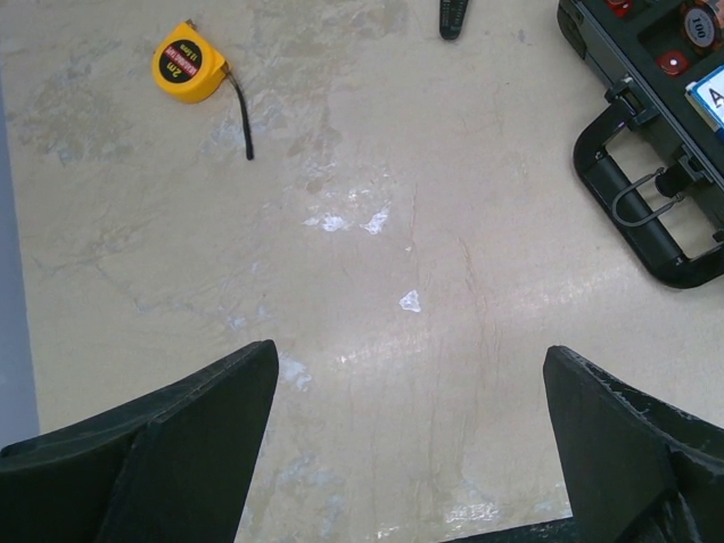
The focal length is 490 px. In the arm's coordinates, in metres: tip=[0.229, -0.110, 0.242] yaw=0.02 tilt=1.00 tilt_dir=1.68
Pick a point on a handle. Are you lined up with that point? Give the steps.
Handle: at (681, 272)
Where the gripper would land if it went straight down: (466, 351)
Error right in the picture ≈ 0.153 m
Error up in the picture ≈ 0.055 m
Picture right, in the arm's axes = (cos(yaw), sin(yaw)) = (cos(0.02), sin(0.02)) = (1.000, 0.020)
Picture up, in the arm's axes = (-sin(yaw), cos(yaw)) = (-0.020, 1.000)
Move = error right × picture right + error up × picture up = 0.153 × (1.000, 0.020) + 0.055 × (-0.020, 1.000) = (0.152, 0.058) m
Goal = tip + move = (0.229, -0.110) + (0.152, 0.058) = (0.381, -0.052) m
Length of the move = √(0.152² + 0.058²) = 0.163 m
Lined up (within 0.02 m)? 0.163 ≥ 0.02, so no
